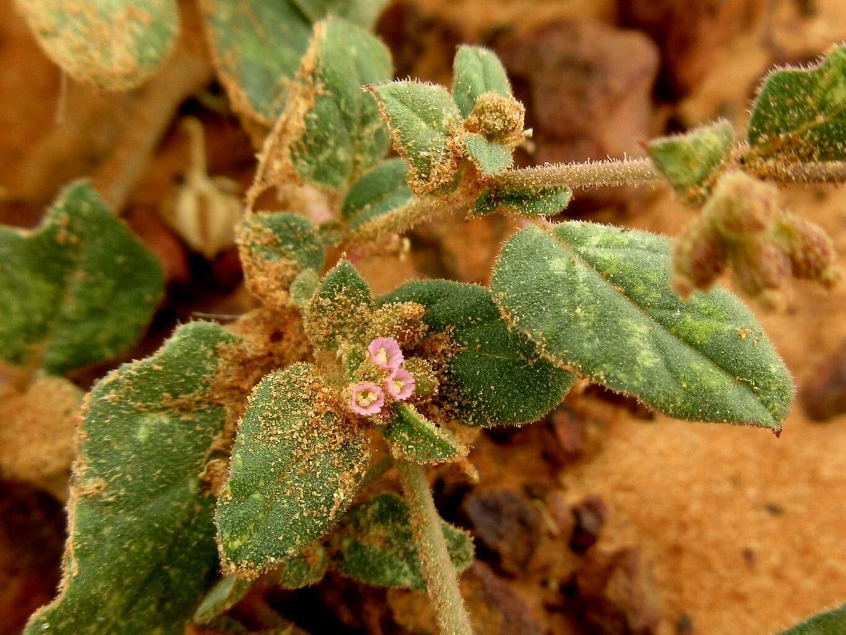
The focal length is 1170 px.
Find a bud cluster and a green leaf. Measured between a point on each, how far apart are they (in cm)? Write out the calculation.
Bud cluster: pixel (750, 242), depth ≈ 7.4 cm
Green leaf: pixel (639, 324), depth ≈ 8.6 cm
Gap in the image plane ≈ 0.7 cm
Depth gap = 8.6 - 7.4 = 1.2 cm
Distance = √(gap in the image plane² + depth gap²) = √(0.7² + 1.2²) = 1.4 cm
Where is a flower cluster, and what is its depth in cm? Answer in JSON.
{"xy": [390, 382], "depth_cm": 9.0}
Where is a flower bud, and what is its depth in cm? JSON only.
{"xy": [696, 258], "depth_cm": 7.5}
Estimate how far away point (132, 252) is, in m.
0.120
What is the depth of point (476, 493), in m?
0.110
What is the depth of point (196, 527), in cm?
9.7
